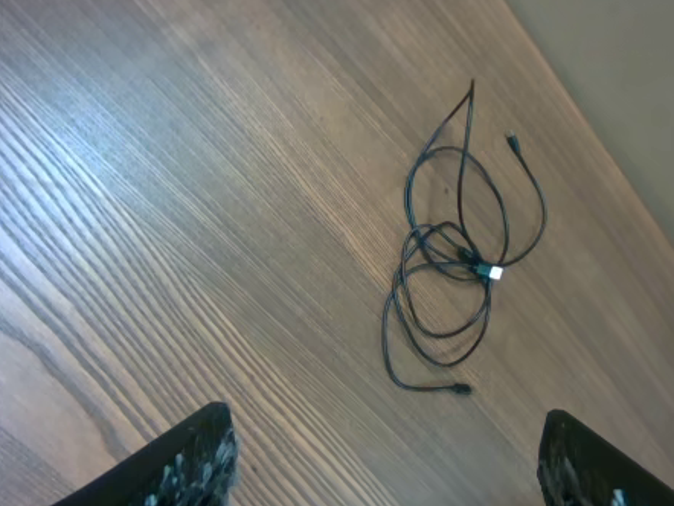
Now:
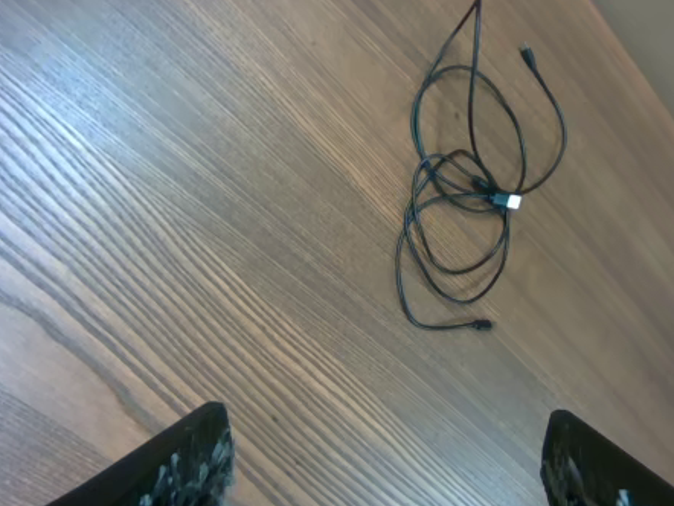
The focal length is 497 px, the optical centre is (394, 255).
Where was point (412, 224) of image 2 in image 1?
[400, 288]
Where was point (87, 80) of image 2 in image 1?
[115, 136]
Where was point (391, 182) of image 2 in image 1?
[382, 246]
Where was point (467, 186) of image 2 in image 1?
[453, 255]
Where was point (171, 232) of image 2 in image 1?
[174, 279]
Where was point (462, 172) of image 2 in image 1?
[449, 243]
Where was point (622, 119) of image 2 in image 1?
[598, 204]
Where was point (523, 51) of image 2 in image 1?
[509, 138]
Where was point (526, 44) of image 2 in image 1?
[512, 132]
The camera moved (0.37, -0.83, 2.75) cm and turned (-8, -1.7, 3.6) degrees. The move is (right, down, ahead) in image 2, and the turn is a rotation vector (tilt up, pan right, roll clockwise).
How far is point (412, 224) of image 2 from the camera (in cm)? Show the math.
In image 1: (400, 288)
Lens distortion: small
With the camera's turn undone = (400, 288) rotated by (8, 1.7, -3.6) degrees = (415, 218)
Parallax in y = 218 - 224 = -6 px, too small to triangulate
Estimated depth ≈ 45.1 cm
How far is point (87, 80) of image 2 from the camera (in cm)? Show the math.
In image 1: (115, 136)
Lens distortion: small
With the camera's turn undone = (115, 136) rotated by (8, 1.7, -3.6) degrees = (114, 80)
Parallax in x = 114 - 87 = 27 px
Pixels from centre = 114 - 394 = -280 px
Depth = (focal length * move right - pixels from centre * move ahead) / parallax = (497 * 0.37 - (-280) * 2.75) / 27 = (183.89 - (-770)) / 27 = 953.89 / 27 = 35.3 cm
